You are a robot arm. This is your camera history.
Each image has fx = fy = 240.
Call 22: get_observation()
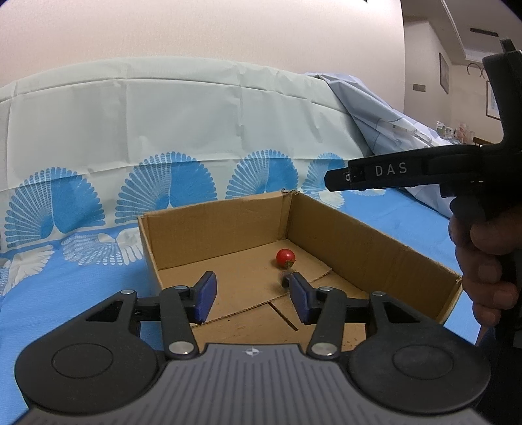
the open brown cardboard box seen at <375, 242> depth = 321 mm.
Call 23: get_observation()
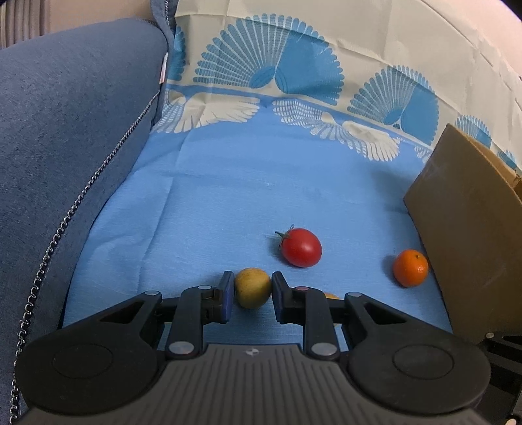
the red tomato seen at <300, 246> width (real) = 34 mm.
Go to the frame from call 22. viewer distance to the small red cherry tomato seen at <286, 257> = 397 mm.
